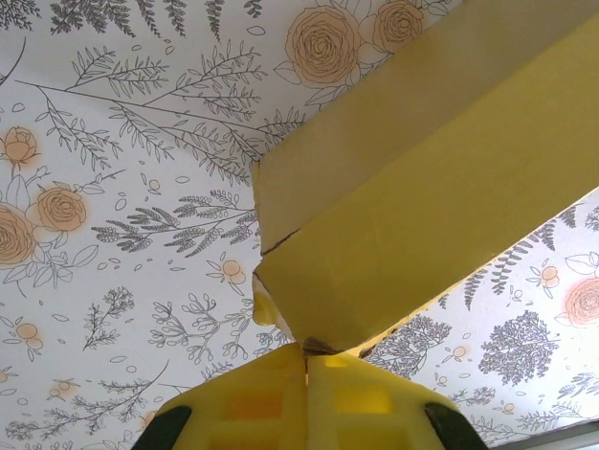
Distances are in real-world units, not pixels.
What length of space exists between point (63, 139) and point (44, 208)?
0.043 metres

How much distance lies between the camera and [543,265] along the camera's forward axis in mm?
249

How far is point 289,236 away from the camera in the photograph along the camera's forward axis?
0.320 feet

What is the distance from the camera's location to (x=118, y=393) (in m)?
0.259

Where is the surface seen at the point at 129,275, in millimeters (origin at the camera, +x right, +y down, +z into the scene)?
(-106, 31, 232)

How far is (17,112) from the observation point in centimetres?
19.9

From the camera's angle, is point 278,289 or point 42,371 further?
point 42,371

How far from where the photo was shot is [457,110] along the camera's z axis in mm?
95

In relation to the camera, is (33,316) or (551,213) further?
(33,316)

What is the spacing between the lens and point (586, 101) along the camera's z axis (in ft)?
0.295

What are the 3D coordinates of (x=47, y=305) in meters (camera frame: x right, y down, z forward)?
(-0.160, 0.051, 0.235)

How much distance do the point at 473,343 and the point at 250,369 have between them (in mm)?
238

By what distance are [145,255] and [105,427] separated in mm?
141

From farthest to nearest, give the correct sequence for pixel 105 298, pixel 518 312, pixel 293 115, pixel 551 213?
1. pixel 518 312
2. pixel 105 298
3. pixel 293 115
4. pixel 551 213

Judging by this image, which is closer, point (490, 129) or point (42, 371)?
point (490, 129)

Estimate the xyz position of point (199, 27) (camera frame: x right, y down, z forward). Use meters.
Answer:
(-0.052, -0.102, 0.192)

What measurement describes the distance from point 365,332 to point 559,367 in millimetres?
274

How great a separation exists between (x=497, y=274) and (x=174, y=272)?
212 mm

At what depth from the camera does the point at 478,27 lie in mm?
142

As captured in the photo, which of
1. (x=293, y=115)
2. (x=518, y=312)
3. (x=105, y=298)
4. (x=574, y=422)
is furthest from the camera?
(x=574, y=422)

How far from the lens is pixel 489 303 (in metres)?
0.256

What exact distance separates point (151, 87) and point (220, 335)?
158 mm

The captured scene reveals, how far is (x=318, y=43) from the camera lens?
198 millimetres
